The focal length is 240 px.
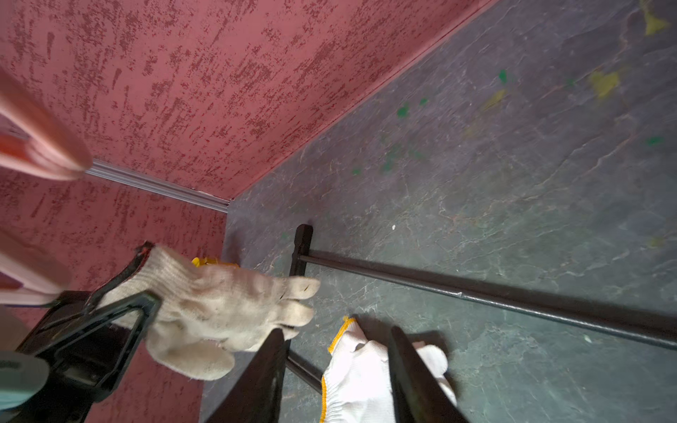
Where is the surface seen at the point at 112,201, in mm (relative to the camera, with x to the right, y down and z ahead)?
(-657, -15, 700)

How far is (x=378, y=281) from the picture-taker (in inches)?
15.11

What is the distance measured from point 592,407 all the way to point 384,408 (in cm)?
19.2

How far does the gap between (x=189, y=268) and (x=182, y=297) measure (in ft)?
0.077

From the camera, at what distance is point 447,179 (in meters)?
0.352

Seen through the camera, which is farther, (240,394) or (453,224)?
(453,224)

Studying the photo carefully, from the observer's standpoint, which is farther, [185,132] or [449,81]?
[185,132]

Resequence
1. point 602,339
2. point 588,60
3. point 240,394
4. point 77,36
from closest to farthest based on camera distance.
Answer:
point 240,394, point 602,339, point 588,60, point 77,36

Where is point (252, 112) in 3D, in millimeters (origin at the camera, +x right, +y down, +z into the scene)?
(-195, -210, 567)

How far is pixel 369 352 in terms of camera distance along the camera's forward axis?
1.026ft

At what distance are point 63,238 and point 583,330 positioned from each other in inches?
39.52

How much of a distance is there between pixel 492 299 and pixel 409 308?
110mm

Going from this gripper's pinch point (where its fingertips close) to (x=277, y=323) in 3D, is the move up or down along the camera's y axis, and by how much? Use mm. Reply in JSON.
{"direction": "down", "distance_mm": 75}

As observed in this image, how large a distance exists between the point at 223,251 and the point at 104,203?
34.8cm

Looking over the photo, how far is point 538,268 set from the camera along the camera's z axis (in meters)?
0.257

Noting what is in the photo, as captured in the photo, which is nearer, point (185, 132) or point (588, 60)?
point (588, 60)

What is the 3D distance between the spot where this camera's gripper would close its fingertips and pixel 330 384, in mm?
320

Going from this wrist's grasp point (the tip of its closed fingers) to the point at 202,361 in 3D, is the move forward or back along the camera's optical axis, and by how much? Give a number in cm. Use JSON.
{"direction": "forward", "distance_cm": 14.2}

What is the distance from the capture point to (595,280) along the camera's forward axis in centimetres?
22.7

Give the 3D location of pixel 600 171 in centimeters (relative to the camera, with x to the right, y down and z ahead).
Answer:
(27.5, -3.4, 24.4)

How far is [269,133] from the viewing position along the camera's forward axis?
2.075 feet

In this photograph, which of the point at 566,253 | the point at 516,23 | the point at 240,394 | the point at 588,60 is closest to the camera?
the point at 240,394

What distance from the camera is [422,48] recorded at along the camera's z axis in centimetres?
44.6

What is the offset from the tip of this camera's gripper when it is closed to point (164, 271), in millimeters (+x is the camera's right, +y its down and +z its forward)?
(-140, -1, 99)

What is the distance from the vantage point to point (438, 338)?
0.999 ft

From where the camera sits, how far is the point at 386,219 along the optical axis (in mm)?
404
